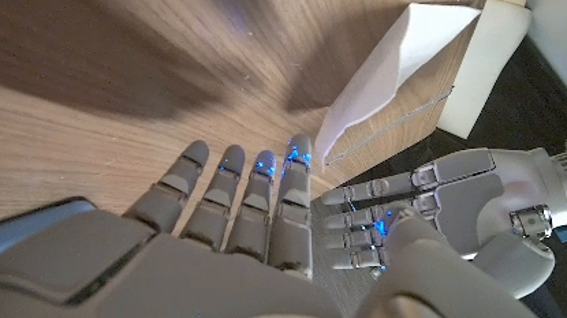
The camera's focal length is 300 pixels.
- Report the depth value at the surface at (313, 182). Round it.
- 51cm
- What is the distance between the camera and the surface at (213, 53)? Round it.
- 16cm
- Which of the surface at (504, 193) and the surface at (327, 22) is at the greater distance from the camera?
- the surface at (504, 193)
- From the camera's viewpoint, is the surface at (150, 67) closer in than the surface at (458, 41)? True or false?
- true
- Tell me the distance between the camera and the surface at (400, 146). Round it.
- 58cm
